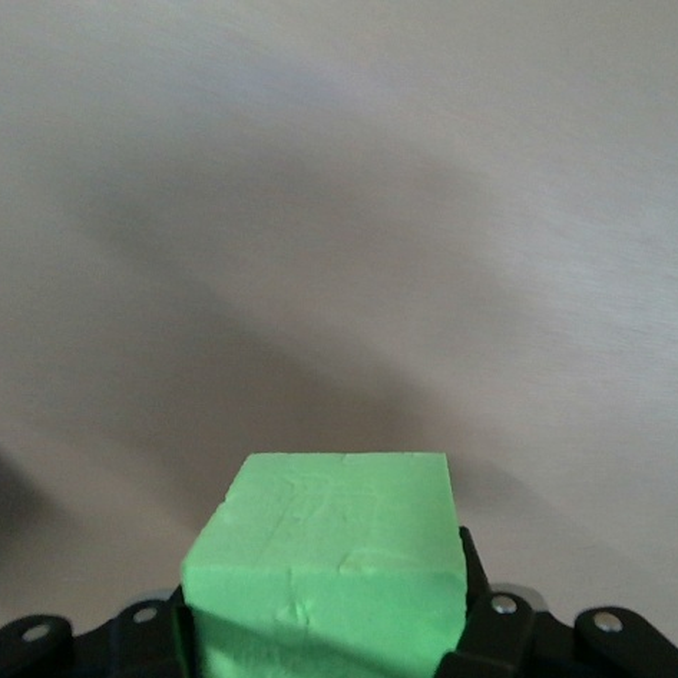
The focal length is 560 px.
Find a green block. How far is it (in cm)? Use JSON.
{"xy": [324, 574], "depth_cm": 10.7}
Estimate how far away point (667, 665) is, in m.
0.09
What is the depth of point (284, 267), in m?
0.19
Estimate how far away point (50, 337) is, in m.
0.20
